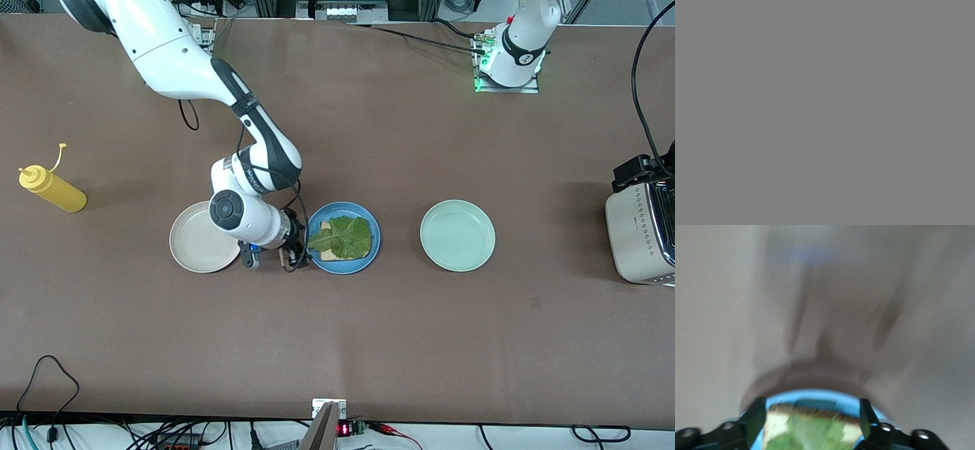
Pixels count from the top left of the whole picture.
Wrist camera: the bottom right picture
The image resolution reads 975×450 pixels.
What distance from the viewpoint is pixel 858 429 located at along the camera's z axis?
0.18 meters

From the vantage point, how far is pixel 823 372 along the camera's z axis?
186 millimetres

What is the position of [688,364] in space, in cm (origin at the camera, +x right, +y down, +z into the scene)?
(-13.8, 2.6, 18.0)

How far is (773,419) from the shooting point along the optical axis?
7.18 inches

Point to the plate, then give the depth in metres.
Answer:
(815, 396), 0.177 metres

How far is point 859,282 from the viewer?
0.487 feet

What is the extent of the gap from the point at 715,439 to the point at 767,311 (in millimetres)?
99

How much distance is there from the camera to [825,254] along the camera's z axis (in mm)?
139

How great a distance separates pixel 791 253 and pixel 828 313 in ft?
0.18

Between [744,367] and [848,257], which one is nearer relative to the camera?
[848,257]

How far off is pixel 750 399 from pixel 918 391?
18.5 cm

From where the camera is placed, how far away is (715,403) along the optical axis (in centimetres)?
20.2

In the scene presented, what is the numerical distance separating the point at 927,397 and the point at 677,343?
0.26m

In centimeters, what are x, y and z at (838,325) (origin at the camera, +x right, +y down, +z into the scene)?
(1.1, -1.2, 16.4)

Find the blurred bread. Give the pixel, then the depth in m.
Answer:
(776, 424), 0.184 m

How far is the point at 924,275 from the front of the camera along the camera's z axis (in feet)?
0.48

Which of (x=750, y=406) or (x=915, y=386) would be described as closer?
(x=750, y=406)

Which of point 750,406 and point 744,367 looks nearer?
point 750,406

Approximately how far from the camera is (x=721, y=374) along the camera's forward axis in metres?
0.19
